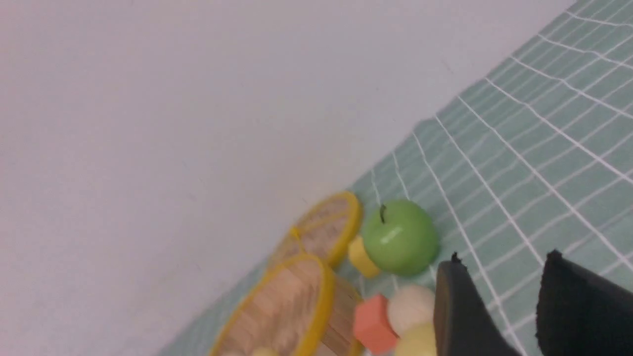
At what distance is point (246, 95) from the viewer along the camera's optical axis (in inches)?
28.52

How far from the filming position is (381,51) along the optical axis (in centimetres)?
70.3

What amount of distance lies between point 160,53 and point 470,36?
47.7 cm

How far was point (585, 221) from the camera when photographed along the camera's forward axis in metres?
0.36

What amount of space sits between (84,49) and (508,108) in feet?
2.02

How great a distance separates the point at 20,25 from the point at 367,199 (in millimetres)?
582

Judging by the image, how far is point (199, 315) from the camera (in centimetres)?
92.3

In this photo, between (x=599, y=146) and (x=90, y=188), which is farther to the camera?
(x=90, y=188)

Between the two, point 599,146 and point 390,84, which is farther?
point 390,84

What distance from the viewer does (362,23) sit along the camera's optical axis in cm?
68.3

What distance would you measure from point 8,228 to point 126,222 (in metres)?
0.21

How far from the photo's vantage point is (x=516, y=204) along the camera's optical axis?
0.43 meters

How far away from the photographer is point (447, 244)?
0.47 meters

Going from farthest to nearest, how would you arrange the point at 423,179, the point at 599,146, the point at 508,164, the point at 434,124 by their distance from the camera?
the point at 434,124
the point at 423,179
the point at 508,164
the point at 599,146

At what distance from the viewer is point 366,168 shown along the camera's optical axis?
796 mm

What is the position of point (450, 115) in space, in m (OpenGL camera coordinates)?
(0.192, 0.108, -0.692)

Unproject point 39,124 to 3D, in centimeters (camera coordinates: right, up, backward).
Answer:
(-46.5, 10.0, -73.1)

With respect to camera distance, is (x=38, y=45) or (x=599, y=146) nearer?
(x=599, y=146)

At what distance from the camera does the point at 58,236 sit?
82.7 cm

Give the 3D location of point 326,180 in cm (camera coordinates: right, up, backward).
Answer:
(0.1, 1.1, -80.5)

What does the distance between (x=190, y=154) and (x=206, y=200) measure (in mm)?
93

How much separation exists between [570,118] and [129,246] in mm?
753

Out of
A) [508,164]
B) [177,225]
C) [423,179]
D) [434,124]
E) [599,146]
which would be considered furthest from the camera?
[177,225]
